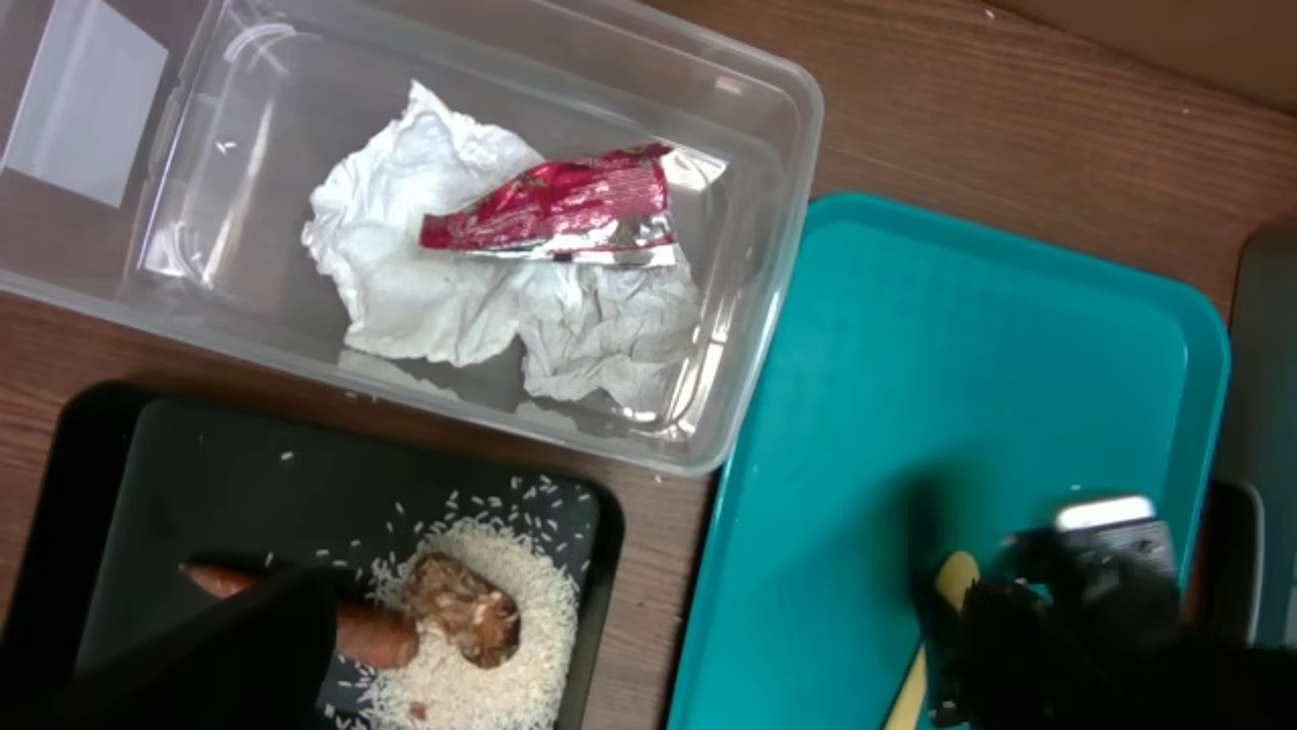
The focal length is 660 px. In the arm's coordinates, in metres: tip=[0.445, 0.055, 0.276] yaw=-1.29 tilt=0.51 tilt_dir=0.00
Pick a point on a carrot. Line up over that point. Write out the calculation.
Carrot: at (365, 633)
Spot straight below the gripper: (578, 454)
Gap right in the picture ≈ -0.106 m
Gap up in the picture ≈ -0.097 m
Picture right, in the arm's axes = (cos(yaw), sin(yaw)) = (cos(-1.29), sin(-1.29)) = (0.277, -0.961)
Picture up, in the arm's axes = (-sin(yaw), cos(yaw)) = (0.961, 0.277)
Move = gap right × picture right + gap up × picture up = -0.106 × (0.277, -0.961) + (-0.097) × (0.961, 0.277) = (-0.123, 0.075) m
Target = tip + move = (0.445, 0.055) + (-0.123, 0.075) = (0.322, 0.130) m
Length of the move = √((-0.123)² + 0.075²) = 0.144 m
Already lined up (within 0.02 m)? 0.144 ≥ 0.02, so no
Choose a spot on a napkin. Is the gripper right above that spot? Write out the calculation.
Napkin: at (438, 274)
Spot straight below the gripper: (578, 454)
Gap right in the picture ≈ -0.071 m
Gap up in the picture ≈ 0.087 m
Picture right, in the arm's axes = (cos(yaw), sin(yaw)) = (cos(-1.29), sin(-1.29)) = (0.277, -0.961)
Picture up, in the arm's axes = (-sin(yaw), cos(yaw)) = (0.961, 0.277)
Move = gap right × picture right + gap up × picture up = -0.071 × (0.277, -0.961) + 0.087 × (0.961, 0.277) = (0.064, 0.092) m
Target = tip + move = (0.445, 0.055) + (0.064, 0.092) = (0.509, 0.147) m
Length of the move = √(0.064² + 0.092²) = 0.112 m
Lined up (within 0.02 m)? 0.112 ≥ 0.02, so no
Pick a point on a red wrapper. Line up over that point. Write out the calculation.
Red wrapper: at (548, 203)
Spot straight below the gripper: (578, 454)
Gap right in the picture ≈ -0.015 m
Gap up in the picture ≈ 0.120 m
Picture right, in the arm's axes = (cos(yaw), sin(yaw)) = (cos(-1.29), sin(-1.29)) = (0.277, -0.961)
Picture up, in the arm's axes = (-sin(yaw), cos(yaw)) = (0.961, 0.277)
Move = gap right × picture right + gap up × picture up = -0.015 × (0.277, -0.961) + 0.120 × (0.961, 0.277) = (0.111, 0.048) m
Target = tip + move = (0.445, 0.055) + (0.111, 0.048) = (0.556, 0.103) m
Length of the move = √(0.111² + 0.048²) = 0.121 m
Already lined up (within 0.02 m)? 0.121 ≥ 0.02, so no
